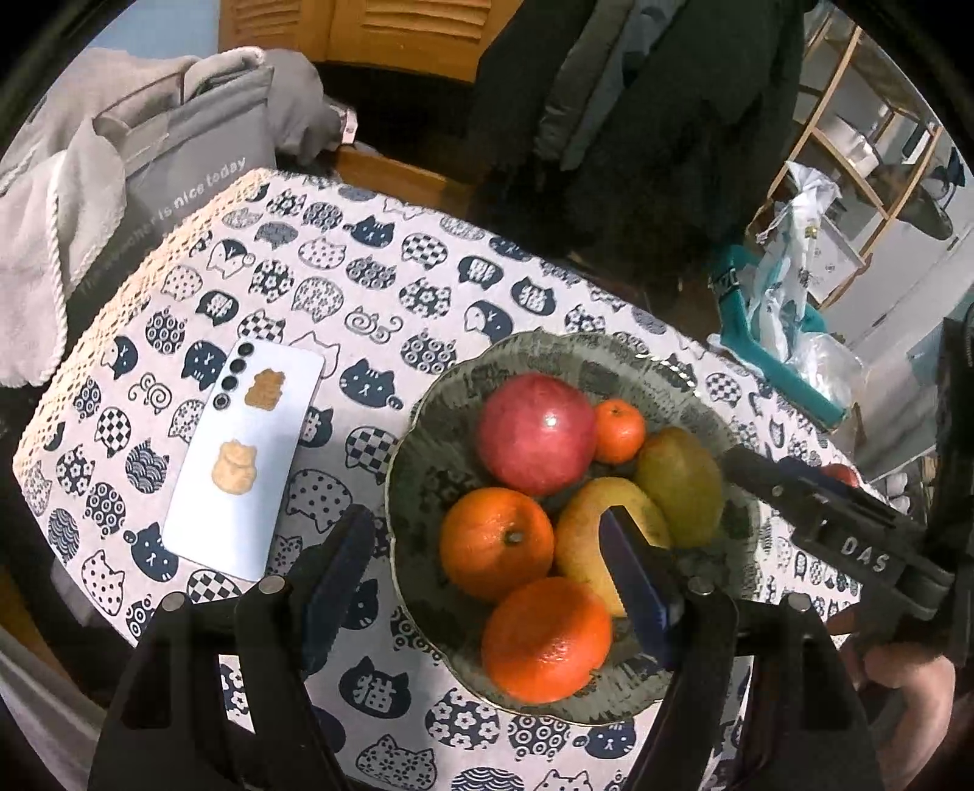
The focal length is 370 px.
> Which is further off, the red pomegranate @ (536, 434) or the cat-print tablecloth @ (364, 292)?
cat-print tablecloth
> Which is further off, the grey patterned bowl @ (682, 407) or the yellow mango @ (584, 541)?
grey patterned bowl
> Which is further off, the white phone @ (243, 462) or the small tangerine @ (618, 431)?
small tangerine
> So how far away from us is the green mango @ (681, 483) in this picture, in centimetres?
19.9
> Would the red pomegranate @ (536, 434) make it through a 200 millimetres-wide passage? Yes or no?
yes
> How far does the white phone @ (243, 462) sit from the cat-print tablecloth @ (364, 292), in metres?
0.159
